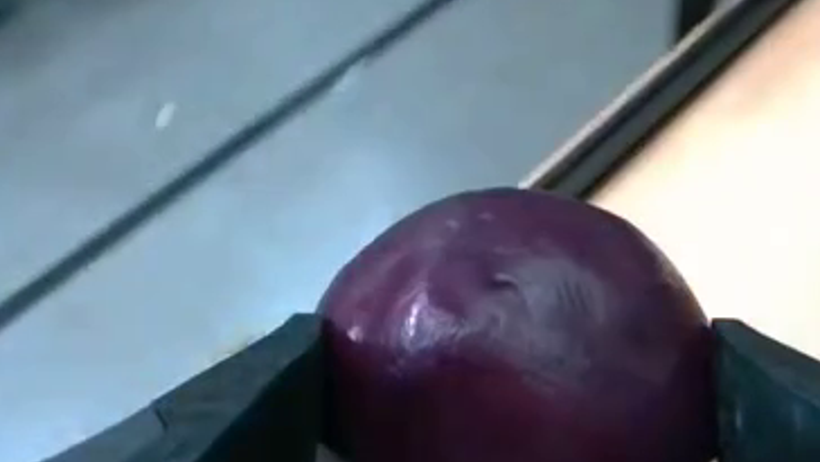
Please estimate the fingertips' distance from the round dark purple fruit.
Around 22 millimetres

